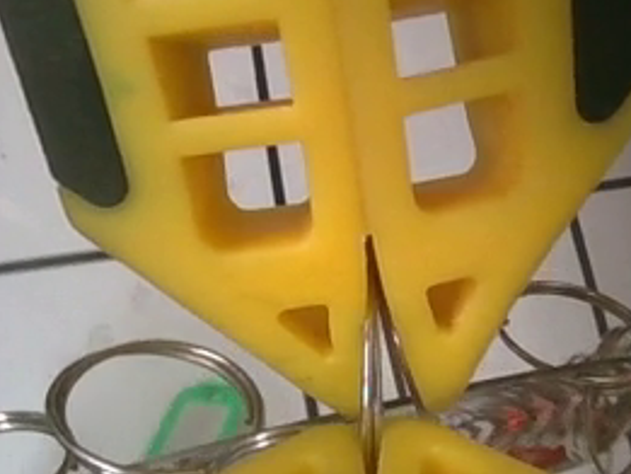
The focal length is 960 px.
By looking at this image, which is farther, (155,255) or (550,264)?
(550,264)

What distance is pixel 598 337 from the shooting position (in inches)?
12.57

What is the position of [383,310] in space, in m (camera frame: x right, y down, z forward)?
(0.007, 0.007, 0.093)

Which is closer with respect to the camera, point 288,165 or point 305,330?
point 305,330

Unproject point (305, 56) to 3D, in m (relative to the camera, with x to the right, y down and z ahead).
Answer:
(-0.001, -0.015, 0.077)

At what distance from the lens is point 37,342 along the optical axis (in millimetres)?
308

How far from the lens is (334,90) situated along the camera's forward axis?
0.079 meters

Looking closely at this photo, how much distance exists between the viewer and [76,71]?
0.077 metres

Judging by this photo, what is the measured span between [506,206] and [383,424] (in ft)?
0.077

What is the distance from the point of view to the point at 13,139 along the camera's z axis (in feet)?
1.073

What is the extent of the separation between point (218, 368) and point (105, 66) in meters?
0.235

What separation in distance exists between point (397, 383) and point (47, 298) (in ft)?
0.766

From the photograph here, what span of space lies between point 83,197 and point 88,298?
23.7 cm

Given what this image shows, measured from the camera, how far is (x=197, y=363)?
0.308 m

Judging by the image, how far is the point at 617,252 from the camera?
1.080ft

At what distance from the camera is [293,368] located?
9.2 centimetres

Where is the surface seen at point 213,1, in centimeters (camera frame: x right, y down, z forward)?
(-0.8, -1.9, 7.4)

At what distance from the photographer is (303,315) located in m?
0.093

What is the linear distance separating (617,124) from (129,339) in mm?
247

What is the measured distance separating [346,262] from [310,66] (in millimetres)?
19
